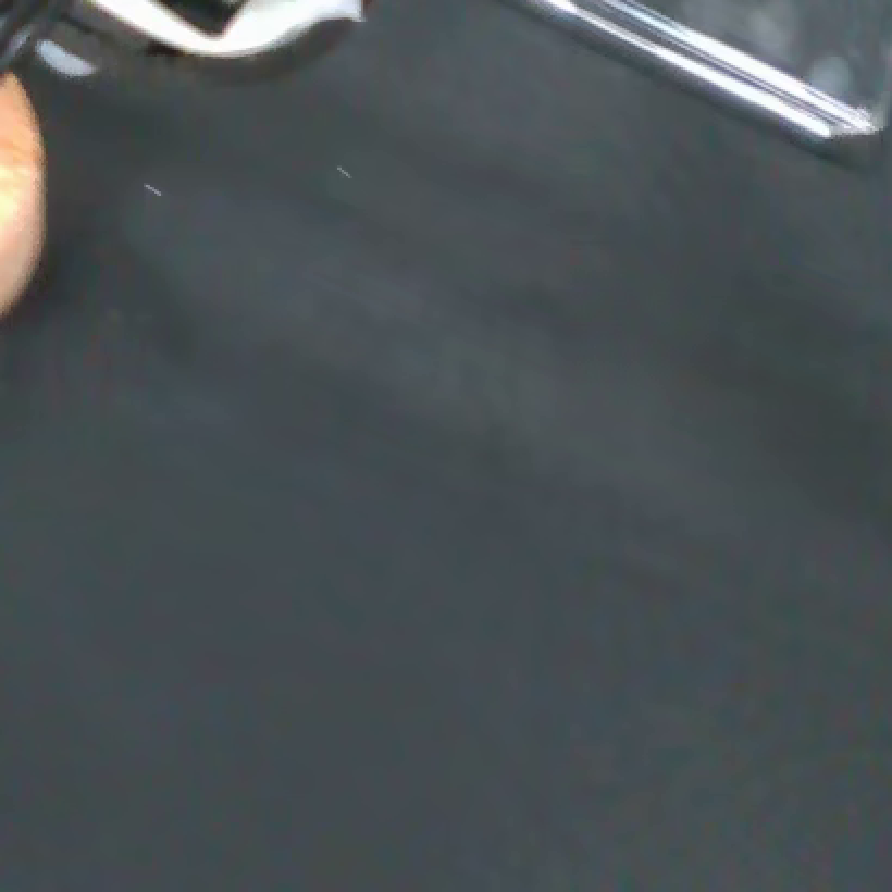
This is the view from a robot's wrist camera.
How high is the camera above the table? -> The camera is at 28.8 cm.
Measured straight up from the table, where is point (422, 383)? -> Its height is 0.0 cm.
